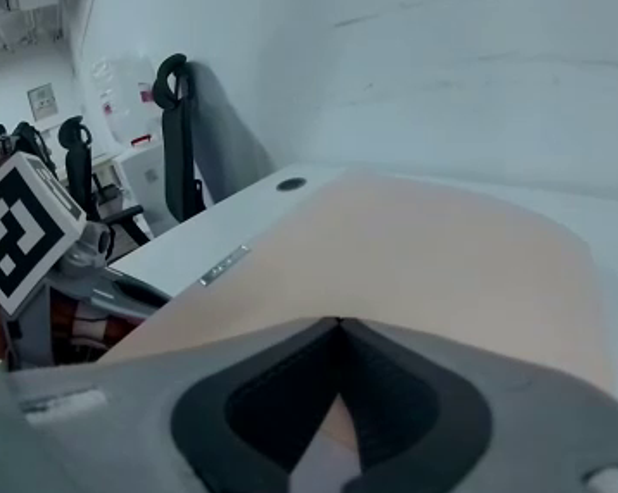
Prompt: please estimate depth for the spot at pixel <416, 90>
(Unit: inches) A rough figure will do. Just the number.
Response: 15

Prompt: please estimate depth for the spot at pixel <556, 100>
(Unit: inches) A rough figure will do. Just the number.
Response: 9

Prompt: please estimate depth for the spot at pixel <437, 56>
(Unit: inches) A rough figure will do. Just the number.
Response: 12

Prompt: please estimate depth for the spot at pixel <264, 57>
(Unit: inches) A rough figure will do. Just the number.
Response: 22

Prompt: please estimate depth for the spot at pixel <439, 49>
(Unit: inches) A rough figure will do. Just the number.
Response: 12

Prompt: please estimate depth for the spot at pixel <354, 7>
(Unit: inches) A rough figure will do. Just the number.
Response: 14

